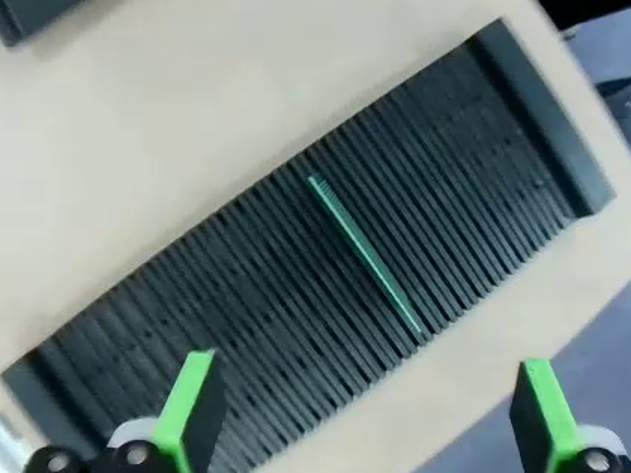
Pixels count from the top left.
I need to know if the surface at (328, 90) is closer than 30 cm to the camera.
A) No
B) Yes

A

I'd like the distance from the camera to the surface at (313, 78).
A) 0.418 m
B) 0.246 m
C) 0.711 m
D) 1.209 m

A

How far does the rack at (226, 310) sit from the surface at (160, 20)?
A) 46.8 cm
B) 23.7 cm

B

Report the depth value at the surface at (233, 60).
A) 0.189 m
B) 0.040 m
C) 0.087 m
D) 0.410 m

D

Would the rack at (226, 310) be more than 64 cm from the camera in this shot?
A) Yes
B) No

B

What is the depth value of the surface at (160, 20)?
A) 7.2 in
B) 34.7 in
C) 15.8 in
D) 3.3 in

C

